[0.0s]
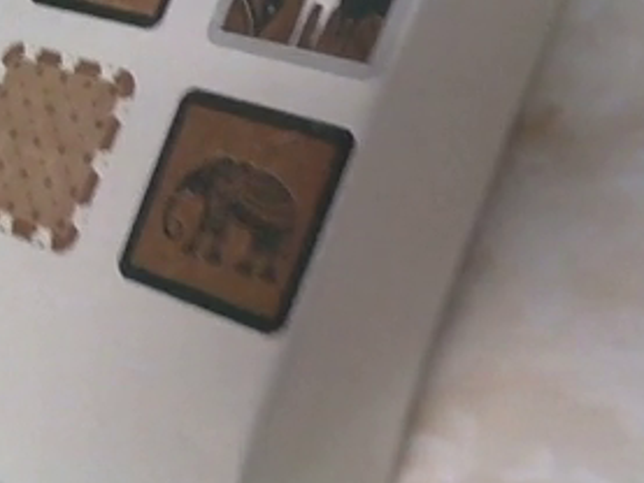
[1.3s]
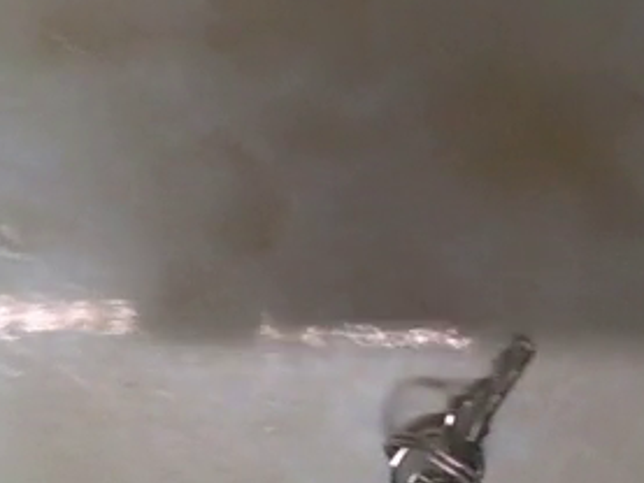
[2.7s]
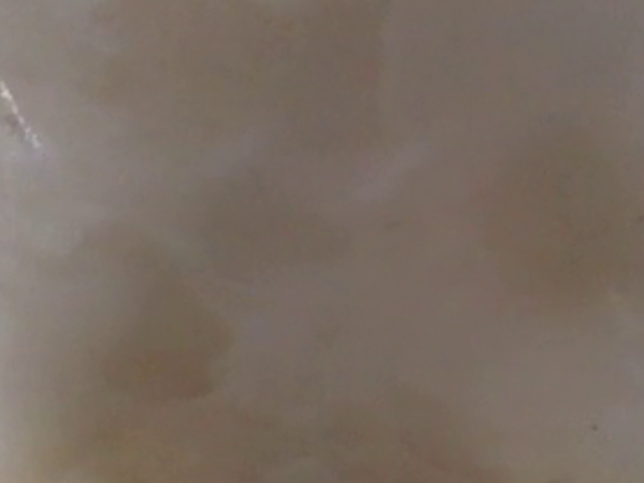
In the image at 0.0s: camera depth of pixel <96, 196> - 0.183 m
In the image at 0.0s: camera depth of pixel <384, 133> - 0.165 m
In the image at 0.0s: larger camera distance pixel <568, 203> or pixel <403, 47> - pixel <568, 203>
